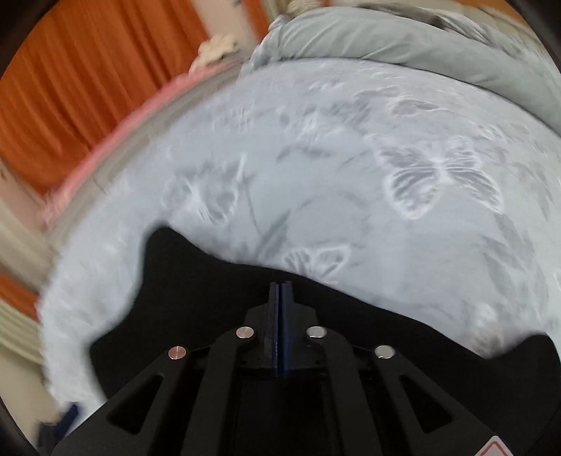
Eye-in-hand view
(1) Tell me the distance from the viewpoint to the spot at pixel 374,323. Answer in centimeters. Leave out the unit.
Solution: 10.9
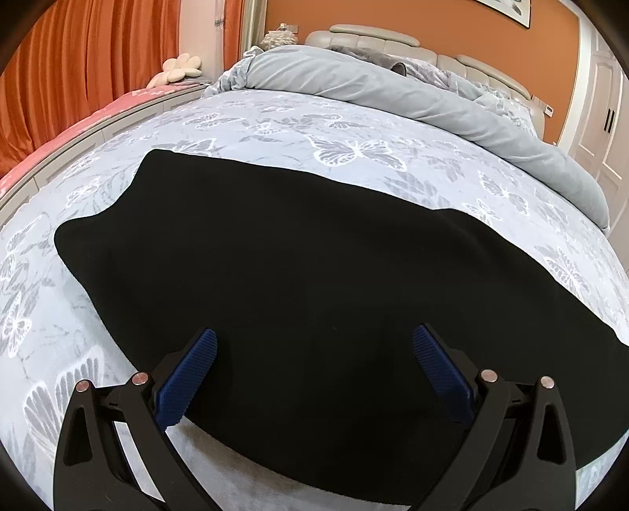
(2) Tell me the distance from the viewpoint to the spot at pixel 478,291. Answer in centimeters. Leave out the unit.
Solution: 15.2
